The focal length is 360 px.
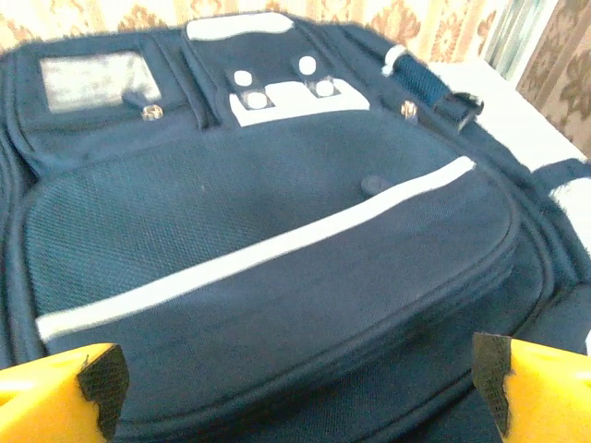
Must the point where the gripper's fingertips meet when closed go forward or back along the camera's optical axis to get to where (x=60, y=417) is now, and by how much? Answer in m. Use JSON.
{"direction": "back", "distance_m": 0.024}

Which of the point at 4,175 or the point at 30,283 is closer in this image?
the point at 30,283

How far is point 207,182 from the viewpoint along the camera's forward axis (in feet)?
0.634

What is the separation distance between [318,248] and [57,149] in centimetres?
17.4

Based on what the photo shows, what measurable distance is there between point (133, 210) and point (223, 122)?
101 millimetres

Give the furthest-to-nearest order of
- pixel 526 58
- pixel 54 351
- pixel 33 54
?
pixel 526 58 > pixel 33 54 > pixel 54 351

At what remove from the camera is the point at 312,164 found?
0.209 m

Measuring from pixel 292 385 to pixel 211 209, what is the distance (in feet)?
0.303

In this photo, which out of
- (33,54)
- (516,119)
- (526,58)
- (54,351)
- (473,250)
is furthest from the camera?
(526,58)

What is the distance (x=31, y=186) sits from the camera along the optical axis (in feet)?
0.658

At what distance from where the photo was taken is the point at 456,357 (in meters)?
0.156

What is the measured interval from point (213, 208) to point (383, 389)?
11.3 cm

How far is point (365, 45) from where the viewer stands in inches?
13.60

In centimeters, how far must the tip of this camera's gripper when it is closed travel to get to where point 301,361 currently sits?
4.3

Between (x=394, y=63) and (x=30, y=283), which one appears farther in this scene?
(x=394, y=63)

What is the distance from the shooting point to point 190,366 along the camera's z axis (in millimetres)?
128

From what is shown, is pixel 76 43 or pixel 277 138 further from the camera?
pixel 76 43

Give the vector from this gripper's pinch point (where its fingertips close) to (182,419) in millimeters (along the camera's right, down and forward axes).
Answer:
(-40, 30, 25)

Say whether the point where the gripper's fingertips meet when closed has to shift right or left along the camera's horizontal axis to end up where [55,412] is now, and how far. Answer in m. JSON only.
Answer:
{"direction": "left", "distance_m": 0.047}

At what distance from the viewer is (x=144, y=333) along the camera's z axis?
5.31 inches

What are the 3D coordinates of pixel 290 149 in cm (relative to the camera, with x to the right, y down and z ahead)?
(-0.5, -4.3, 21.6)

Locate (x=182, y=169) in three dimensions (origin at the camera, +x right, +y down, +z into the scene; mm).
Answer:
(-64, -29, 199)

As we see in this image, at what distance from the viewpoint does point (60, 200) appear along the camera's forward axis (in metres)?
0.178

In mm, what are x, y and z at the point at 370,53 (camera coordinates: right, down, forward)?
(69, -159, 342)

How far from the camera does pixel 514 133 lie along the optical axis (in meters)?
0.324

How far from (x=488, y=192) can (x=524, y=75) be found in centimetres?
33.0

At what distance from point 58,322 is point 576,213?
0.319m
